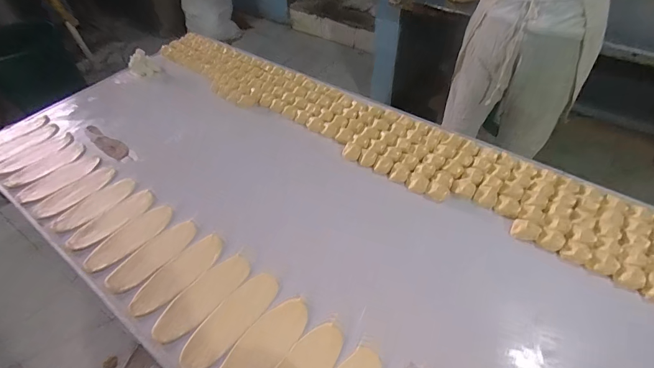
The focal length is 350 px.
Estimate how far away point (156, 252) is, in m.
0.689
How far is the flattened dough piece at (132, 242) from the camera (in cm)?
72.9
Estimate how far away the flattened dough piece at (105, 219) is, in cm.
76.1
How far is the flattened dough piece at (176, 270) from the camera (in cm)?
67.0
